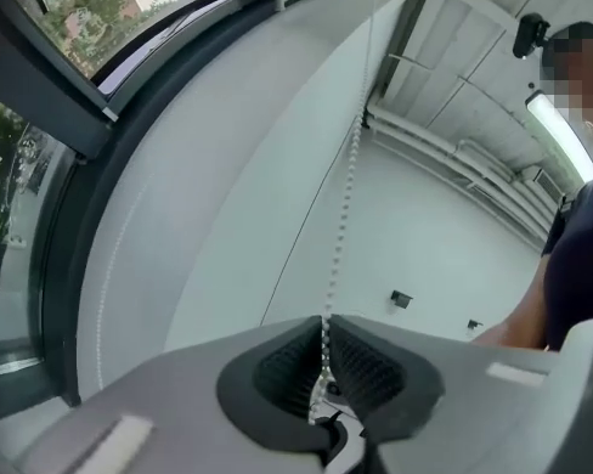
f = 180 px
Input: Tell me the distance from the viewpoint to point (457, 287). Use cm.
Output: Its depth is about 162.4 cm.
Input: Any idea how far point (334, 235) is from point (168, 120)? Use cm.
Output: approx 162.8 cm
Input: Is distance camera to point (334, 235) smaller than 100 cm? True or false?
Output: False.
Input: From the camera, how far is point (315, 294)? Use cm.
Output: 169.7 cm or so.
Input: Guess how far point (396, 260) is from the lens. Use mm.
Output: Looks like 1710 mm.
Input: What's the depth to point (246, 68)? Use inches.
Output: It's roughly 10.3 in from the lens.
